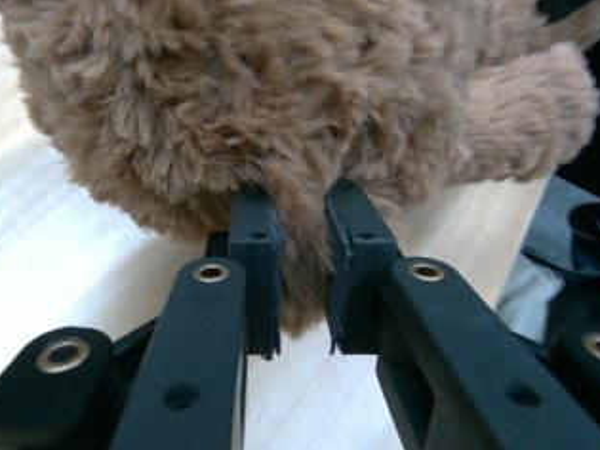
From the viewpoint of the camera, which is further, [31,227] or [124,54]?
[31,227]

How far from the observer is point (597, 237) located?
0.367 meters

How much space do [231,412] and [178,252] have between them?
0.516ft

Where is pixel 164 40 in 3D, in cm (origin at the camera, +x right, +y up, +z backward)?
(-3.1, 4.2, -9.2)

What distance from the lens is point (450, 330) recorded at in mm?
62

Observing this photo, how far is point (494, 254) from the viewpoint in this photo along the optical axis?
10.25 inches

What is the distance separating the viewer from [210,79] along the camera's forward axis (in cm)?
9.6

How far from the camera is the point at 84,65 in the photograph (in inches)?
3.68

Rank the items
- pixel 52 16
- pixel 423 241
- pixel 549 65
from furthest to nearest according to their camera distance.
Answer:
pixel 423 241, pixel 549 65, pixel 52 16

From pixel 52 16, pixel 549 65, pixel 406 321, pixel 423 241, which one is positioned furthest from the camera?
pixel 423 241

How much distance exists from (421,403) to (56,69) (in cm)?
10.6

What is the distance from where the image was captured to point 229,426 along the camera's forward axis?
0.047 metres

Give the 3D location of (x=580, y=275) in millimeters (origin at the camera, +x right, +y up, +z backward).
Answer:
(230, -42, -356)

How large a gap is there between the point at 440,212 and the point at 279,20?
201mm

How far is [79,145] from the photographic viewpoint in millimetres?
104

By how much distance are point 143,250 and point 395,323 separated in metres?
0.147

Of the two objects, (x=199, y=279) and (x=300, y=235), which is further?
(x=300, y=235)

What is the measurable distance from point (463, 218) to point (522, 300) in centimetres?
10.2

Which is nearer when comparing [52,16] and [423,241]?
[52,16]

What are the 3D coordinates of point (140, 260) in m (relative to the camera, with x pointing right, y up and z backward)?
(-0.076, -0.017, -0.190)

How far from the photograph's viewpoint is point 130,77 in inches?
3.76

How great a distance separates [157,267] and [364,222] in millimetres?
129

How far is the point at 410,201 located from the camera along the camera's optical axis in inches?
5.05
